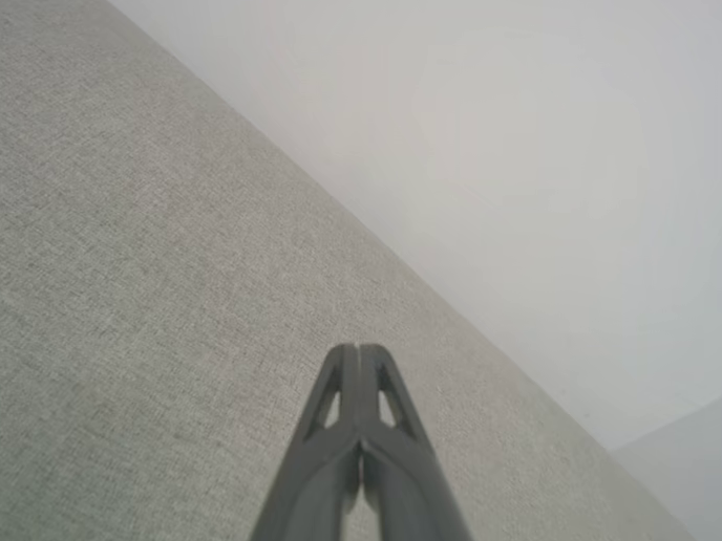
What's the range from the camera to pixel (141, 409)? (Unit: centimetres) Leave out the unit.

19.0

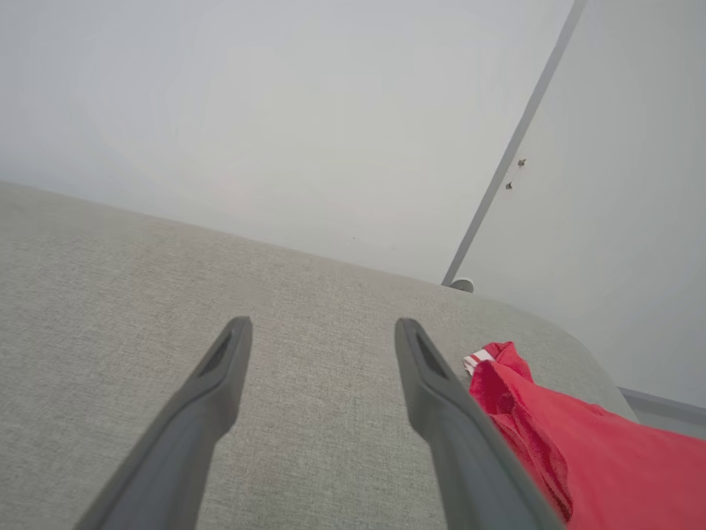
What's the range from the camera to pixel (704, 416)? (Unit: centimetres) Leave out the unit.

86.0

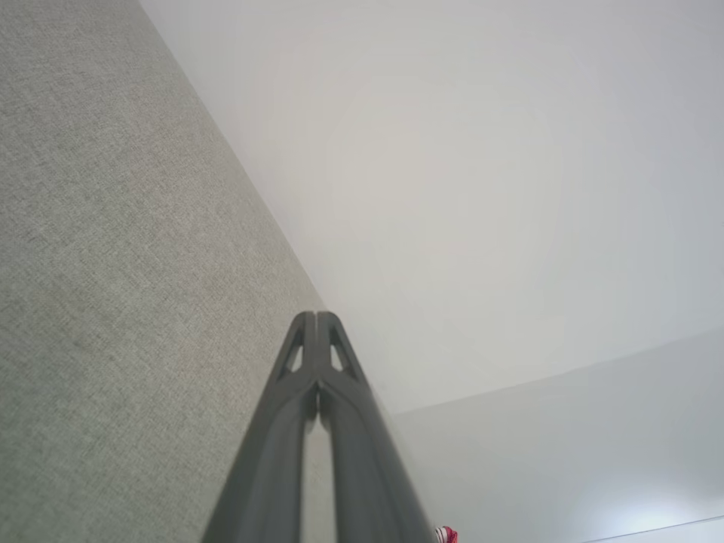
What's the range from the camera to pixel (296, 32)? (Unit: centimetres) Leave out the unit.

46.5

